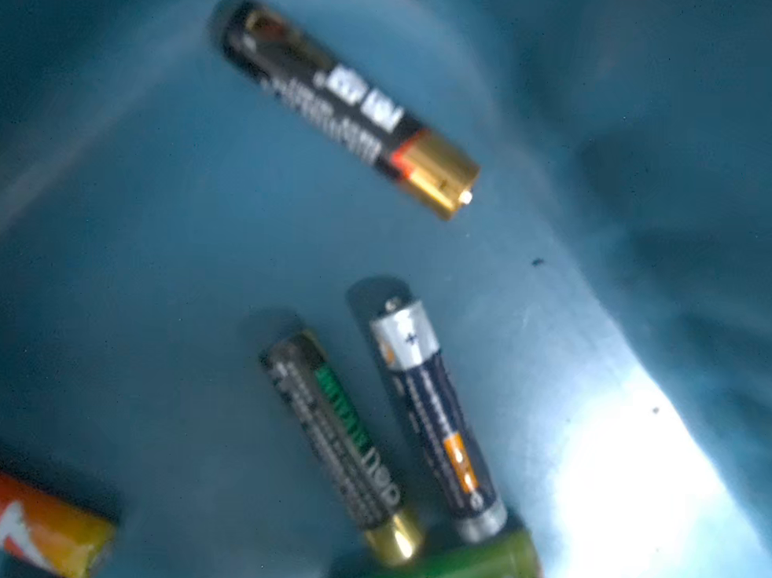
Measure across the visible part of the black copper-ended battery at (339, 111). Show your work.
Actual span ≈ 1.1 cm
Opposite edges: (323, 133), (364, 78)
Apparent span = √((364 - 323)² + (133 - 78)²) = 69 px
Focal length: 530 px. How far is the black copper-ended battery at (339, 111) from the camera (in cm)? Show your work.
Depth = focal length · actual span / apparent span = 530 · 1.1 / 69 = 8.4 cm
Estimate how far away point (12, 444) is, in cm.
9.6
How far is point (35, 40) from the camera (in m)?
0.07
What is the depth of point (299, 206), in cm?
9.1
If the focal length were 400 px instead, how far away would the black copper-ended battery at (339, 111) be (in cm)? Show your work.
Depth = focal length · actual span / apparent span = 400 · 1.1 / 69 = 6.4 cm
